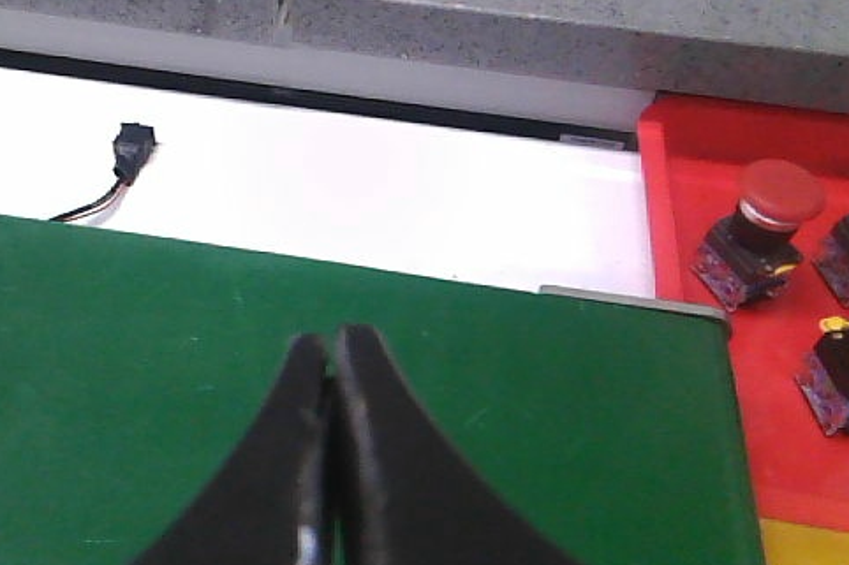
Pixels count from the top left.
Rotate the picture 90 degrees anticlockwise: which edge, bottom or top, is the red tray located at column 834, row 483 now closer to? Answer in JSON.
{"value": "top"}
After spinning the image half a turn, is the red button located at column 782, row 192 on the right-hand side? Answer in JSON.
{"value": "no"}
